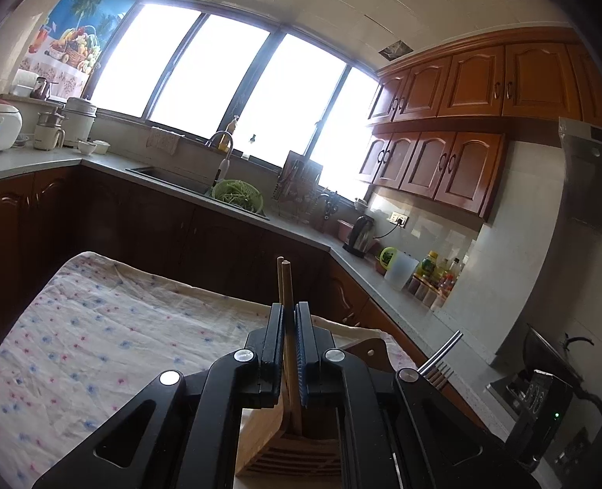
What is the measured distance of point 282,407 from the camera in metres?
0.139

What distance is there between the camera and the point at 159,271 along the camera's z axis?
3.562 feet

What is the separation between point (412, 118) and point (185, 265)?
4.974ft

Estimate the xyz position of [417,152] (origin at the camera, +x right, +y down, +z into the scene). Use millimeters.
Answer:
(699, -544, 1243)

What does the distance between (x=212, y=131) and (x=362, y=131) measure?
122.4 centimetres

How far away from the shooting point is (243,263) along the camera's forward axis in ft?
3.917

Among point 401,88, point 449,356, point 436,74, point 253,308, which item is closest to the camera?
point 253,308

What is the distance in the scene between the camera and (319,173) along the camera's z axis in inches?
60.18

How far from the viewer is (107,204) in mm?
893

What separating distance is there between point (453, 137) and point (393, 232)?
83.9 cm

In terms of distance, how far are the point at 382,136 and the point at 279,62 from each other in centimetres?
101.4

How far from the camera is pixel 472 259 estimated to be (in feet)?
2.703

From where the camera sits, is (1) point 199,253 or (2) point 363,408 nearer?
(2) point 363,408

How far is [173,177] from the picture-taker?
4.335ft

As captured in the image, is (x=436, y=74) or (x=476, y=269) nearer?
(x=476, y=269)

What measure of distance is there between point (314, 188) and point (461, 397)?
1410 millimetres

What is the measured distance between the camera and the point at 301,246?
1.246 metres

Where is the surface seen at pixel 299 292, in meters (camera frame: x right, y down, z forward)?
(-0.009, 0.267, 1.329)

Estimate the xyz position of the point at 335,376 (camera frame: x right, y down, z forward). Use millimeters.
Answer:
(13, 45, 74)

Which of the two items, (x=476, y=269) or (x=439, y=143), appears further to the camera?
(x=439, y=143)

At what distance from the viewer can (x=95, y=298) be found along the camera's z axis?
272 mm

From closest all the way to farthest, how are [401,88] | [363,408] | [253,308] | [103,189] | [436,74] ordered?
[363,408], [253,308], [103,189], [436,74], [401,88]

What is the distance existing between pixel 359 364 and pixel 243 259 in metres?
1.154
